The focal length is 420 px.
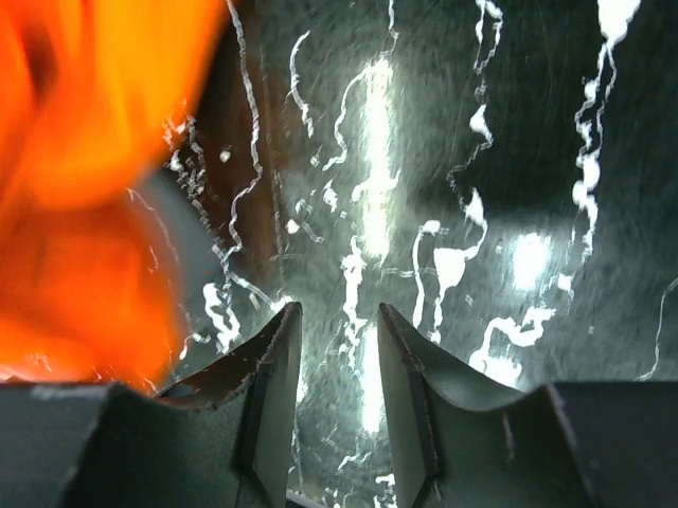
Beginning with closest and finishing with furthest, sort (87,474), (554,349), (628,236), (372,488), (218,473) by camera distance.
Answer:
(87,474) → (218,473) → (628,236) → (554,349) → (372,488)

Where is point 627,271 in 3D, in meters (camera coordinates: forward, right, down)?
(0.151, 0.104, 0.005)

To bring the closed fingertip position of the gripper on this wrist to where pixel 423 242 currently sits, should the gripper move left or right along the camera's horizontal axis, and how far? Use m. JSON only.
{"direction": "right", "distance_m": 0.037}

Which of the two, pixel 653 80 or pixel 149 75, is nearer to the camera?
pixel 653 80

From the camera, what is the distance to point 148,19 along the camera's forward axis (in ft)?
0.566

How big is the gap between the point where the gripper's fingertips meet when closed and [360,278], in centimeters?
6.0

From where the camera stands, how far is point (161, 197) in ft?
0.800

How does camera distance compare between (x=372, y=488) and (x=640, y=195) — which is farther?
(x=372, y=488)

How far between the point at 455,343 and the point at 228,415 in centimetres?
16.2

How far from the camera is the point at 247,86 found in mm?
183

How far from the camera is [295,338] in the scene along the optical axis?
0.414ft

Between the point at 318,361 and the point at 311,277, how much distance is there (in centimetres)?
6.1

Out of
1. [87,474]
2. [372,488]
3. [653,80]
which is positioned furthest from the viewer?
[372,488]

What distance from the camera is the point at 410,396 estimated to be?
0.259ft

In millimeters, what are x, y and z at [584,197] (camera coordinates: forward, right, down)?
(145, 85, -22)

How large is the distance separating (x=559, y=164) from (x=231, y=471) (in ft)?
0.459

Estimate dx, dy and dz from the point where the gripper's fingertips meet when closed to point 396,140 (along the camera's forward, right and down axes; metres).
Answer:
(0.016, 0.023, -0.067)

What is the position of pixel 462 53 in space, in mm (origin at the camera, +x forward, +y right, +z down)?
(141, 41, -70)

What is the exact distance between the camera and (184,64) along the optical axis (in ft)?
0.604

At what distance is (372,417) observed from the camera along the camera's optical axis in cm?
25.6

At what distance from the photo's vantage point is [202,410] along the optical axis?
0.151 ft

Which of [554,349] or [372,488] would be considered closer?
[554,349]

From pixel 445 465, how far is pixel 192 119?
199 millimetres

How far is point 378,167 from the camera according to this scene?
0.572ft

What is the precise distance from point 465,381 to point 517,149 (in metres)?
0.100

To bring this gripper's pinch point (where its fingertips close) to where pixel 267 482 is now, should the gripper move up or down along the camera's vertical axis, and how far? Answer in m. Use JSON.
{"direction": "down", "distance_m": 0.025}

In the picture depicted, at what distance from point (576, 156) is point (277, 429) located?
0.129 m
